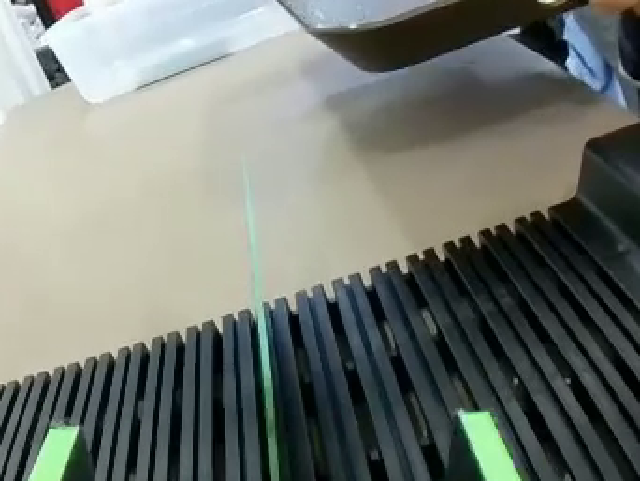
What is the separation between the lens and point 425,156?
39.2 centimetres

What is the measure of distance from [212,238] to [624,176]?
9.16 inches

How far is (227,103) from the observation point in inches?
23.71

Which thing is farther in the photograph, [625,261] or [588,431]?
[625,261]

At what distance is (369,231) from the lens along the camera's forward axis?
0.339 metres

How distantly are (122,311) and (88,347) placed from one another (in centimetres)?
2.9

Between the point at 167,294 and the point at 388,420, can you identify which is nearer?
the point at 388,420

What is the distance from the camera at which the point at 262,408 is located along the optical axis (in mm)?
225

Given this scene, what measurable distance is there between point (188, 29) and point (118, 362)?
55.4 cm

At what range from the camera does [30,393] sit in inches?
10.42

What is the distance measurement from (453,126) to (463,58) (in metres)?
0.132

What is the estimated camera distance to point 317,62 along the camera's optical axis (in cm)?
62.9

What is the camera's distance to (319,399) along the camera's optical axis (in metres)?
0.219

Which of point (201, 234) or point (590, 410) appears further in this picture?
point (201, 234)

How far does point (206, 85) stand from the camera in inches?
27.07

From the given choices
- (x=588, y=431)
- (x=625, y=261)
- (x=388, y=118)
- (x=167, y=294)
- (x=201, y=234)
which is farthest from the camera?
(x=388, y=118)

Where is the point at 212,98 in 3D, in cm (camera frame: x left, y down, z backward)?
(10.2, -13.7, -63.6)

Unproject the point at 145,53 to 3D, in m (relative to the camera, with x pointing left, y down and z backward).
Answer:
(0.199, -0.217, -0.743)

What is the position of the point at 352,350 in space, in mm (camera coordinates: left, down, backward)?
(-12, 39, -235)

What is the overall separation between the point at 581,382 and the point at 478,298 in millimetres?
57

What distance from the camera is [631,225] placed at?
22.9 cm

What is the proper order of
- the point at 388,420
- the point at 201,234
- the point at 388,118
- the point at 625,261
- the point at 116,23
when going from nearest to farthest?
the point at 388,420 → the point at 625,261 → the point at 201,234 → the point at 388,118 → the point at 116,23

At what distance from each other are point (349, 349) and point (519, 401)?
0.069m
